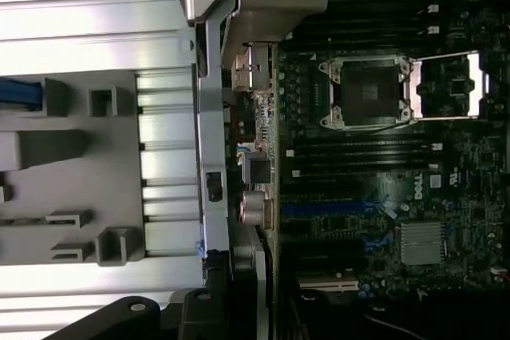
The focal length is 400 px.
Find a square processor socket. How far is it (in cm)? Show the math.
Position in the image: (369, 90)
Opposite edges: (331, 93), (408, 90)
Size in the image = √((408 − 331)² + (93 − 90)²) = 77 px
Actual size ≈ 7.8 cm
Depth = focal length × actual size / size in the image = 400 × 7.8 / 77 = 40.5 cm
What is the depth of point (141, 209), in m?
0.431
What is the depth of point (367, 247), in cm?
41.3
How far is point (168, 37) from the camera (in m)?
0.421
